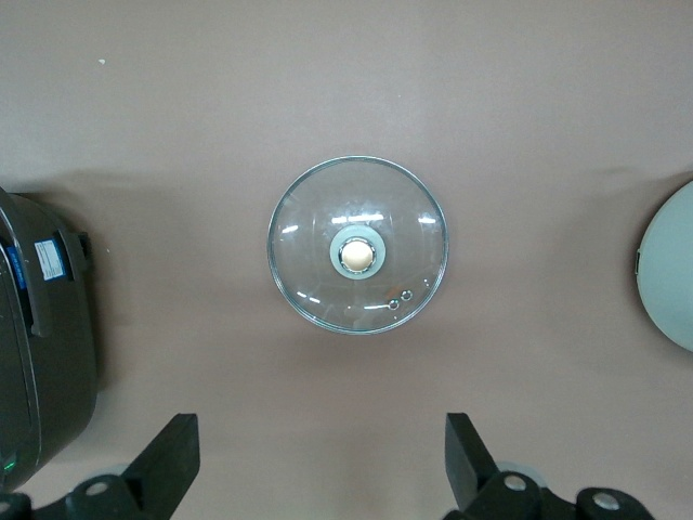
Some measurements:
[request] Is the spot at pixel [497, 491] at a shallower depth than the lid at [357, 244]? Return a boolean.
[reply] True
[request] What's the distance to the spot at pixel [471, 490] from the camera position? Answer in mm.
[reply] About 121 millimetres.
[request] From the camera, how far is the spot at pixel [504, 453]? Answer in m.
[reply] Depth: 0.604 metres.
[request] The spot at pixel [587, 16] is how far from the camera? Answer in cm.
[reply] It's about 50.1 centimetres away.
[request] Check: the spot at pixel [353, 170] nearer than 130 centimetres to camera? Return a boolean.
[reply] True
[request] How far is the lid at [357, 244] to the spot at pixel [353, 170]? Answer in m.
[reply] 0.101 metres
